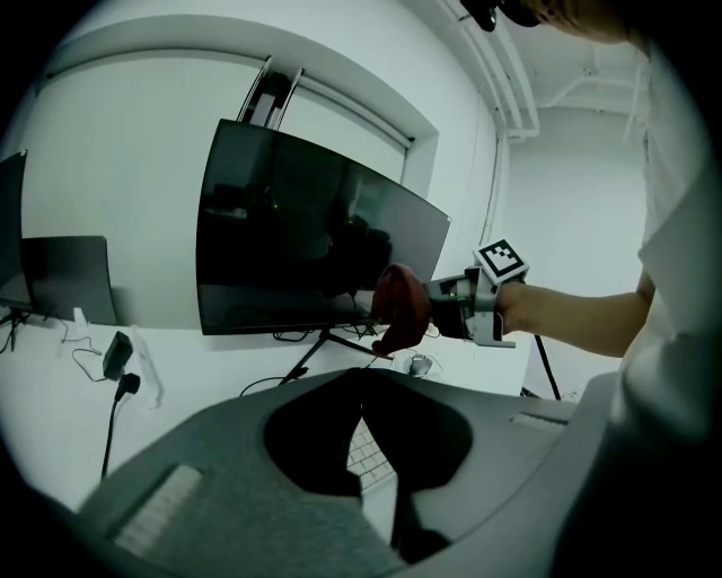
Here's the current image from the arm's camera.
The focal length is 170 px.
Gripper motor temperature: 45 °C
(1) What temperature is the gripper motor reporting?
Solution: The gripper motor is reporting 45 °C.
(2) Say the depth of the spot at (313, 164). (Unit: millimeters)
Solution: 247
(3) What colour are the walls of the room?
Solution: White
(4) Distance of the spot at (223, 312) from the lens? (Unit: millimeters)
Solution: 256
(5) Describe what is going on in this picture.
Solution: A wide, fisheye view shows a white room with a white desk and dark screens on it. A person's arm reaches in from the right, wearing a device with a black and white square marker and holding out a reddish hand covering. A grey gripper part with dark tips fills the bottom of the view.
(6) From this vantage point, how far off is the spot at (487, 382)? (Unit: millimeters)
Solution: 459
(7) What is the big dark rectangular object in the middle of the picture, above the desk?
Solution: It is a monitor with its screen dark.
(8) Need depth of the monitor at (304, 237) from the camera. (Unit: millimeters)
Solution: 290
